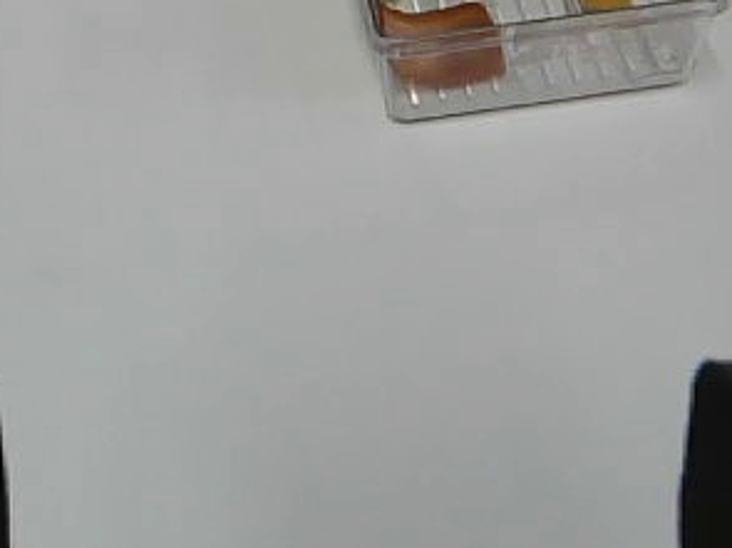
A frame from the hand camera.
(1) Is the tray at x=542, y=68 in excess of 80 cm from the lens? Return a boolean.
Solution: False
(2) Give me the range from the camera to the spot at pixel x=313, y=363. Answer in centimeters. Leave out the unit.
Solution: 41.2
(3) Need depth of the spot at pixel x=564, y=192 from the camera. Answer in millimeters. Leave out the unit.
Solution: 453
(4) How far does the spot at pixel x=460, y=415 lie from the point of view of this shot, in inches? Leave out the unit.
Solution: 15.8
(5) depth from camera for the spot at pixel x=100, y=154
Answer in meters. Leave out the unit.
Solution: 0.465
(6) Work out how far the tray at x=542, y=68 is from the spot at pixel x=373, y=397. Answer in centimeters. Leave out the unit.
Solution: 14.4
